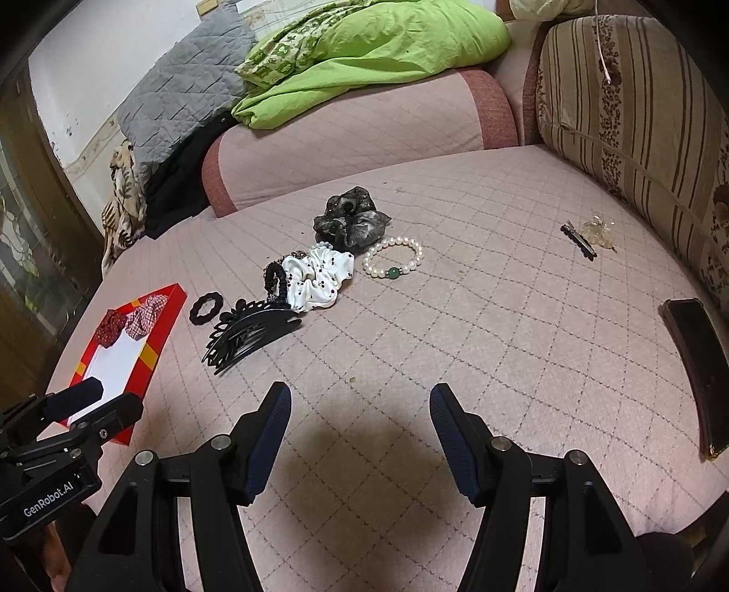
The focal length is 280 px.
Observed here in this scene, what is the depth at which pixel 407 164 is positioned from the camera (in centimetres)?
50.9

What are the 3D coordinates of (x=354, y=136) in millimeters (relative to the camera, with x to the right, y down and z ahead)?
(-11, -384, 517)

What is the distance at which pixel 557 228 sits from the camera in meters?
0.27

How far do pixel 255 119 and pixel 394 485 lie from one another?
2.242 ft

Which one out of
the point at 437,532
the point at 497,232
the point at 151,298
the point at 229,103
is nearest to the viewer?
the point at 437,532

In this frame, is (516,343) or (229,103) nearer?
(516,343)

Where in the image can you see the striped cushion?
[638, 105]

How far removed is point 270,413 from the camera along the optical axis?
9.1 cm

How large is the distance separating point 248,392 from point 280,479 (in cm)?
9.3

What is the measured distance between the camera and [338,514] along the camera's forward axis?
15.0 centimetres

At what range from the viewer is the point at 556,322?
0.19 metres

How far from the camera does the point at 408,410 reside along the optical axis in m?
0.19

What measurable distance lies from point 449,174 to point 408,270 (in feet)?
0.85

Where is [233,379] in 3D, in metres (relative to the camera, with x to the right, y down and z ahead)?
(-0.127, 0.065, 0.256)

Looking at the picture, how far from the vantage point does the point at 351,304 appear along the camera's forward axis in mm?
282

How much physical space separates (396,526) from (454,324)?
0.16 meters

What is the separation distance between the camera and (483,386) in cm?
18.2

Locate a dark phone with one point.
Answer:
(697,359)

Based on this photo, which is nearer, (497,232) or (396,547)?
(396,547)
